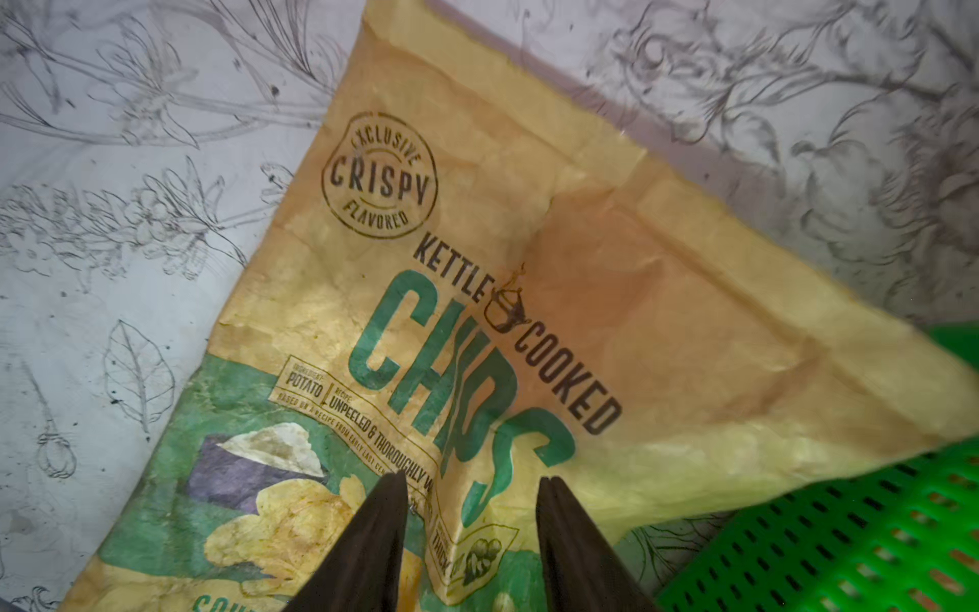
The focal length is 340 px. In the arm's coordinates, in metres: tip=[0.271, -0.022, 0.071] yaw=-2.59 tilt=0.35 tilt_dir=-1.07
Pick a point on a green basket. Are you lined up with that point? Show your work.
Green basket: pixel (868, 542)
Going straight down, the gripper lands at: (473, 452)
Error right in the image: about 0.125 m
Error up in the image: about -0.023 m
Image right, in the arm's axes = (cos(yaw), sin(yaw)) = (cos(-2.59), sin(-2.59)) = (-0.852, -0.524)
Image up, in the arm's axes = (-sin(yaw), cos(yaw)) = (0.524, -0.852)
Move = error right * image right + error up * image up = 0.125 * (-0.852, -0.524) + (-0.023) * (0.524, -0.852) = (-0.119, -0.046) m
Target = tip + move = (0.271, -0.022) + (-0.119, -0.046) = (0.152, -0.068) m
Distance to move = sqrt((-0.119)^2 + (-0.046)^2) = 0.128 m
Lined up (within 0.02 m)? 0.128 >= 0.02, so no
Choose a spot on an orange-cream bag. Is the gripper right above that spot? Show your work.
Orange-cream bag: pixel (505, 311)
Going straight down, the gripper lands at: (473, 452)
Error right in the image: about 0.012 m
Error up in the image: about 0.042 m
Image right, in the arm's axes = (cos(yaw), sin(yaw)) = (cos(-2.59), sin(-2.59)) = (-0.852, -0.524)
Image up, in the arm's axes = (-sin(yaw), cos(yaw)) = (0.524, -0.852)
Move = error right * image right + error up * image up = 0.012 * (-0.852, -0.524) + 0.042 * (0.524, -0.852) = (0.012, -0.042) m
Target = tip + move = (0.271, -0.022) + (0.012, -0.042) = (0.283, -0.064) m
Distance to move = sqrt(0.012^2 + (-0.042)^2) = 0.044 m
Lined up (within 0.02 m)? 0.044 >= 0.02, so no
